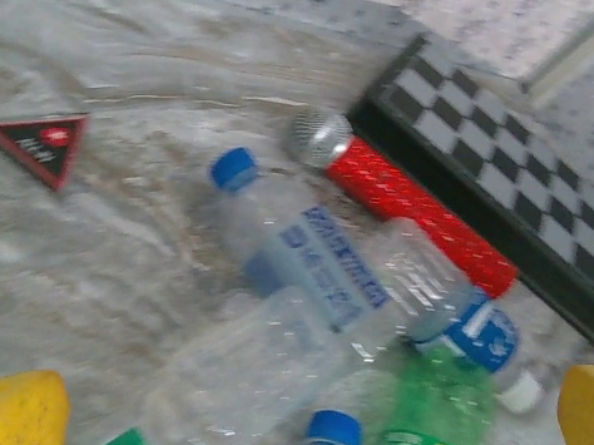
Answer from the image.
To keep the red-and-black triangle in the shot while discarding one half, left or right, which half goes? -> Right
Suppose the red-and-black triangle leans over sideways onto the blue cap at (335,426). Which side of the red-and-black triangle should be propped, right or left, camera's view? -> Right
